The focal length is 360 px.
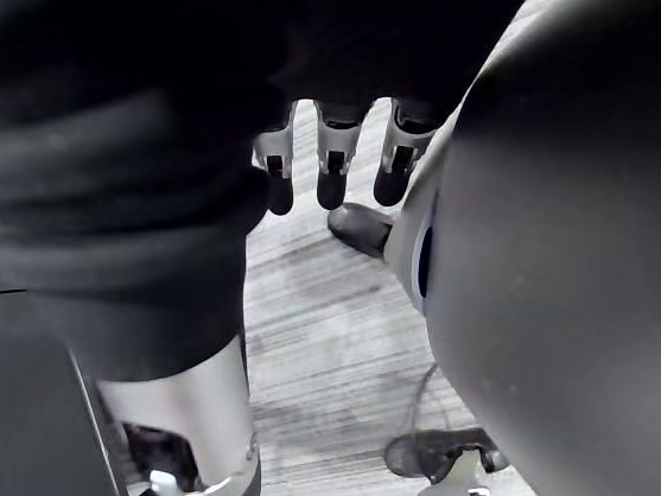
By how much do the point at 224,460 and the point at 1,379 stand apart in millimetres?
457

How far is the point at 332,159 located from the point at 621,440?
0.147m

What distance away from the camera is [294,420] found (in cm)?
65.1

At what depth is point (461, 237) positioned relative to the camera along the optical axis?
10.7cm

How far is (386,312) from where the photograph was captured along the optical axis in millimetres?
605

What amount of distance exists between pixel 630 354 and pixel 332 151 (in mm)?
137

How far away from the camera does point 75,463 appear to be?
41.9 cm

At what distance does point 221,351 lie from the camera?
0.073m

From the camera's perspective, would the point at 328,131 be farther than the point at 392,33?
Yes

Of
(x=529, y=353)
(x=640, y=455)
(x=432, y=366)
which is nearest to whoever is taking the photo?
(x=640, y=455)

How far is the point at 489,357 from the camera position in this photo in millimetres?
97

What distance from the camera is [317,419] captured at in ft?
2.104

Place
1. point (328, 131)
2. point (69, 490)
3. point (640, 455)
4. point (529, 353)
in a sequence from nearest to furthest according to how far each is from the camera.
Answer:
point (640, 455) < point (529, 353) < point (328, 131) < point (69, 490)

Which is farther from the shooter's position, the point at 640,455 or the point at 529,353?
the point at 529,353

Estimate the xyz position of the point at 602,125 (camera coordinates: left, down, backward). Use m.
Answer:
(-0.050, -0.023, -0.068)

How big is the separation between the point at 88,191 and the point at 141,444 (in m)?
0.054

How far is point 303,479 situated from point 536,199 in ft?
2.365

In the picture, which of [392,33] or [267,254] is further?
[267,254]

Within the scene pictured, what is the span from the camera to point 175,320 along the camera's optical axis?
0.062m

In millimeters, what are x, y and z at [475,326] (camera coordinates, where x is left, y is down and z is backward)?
(-40, 22, -101)

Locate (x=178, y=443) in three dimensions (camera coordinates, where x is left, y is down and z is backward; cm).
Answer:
(3.1, 4.0, -7.3)

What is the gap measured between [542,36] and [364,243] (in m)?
0.510

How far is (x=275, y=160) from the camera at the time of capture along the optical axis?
0.501ft
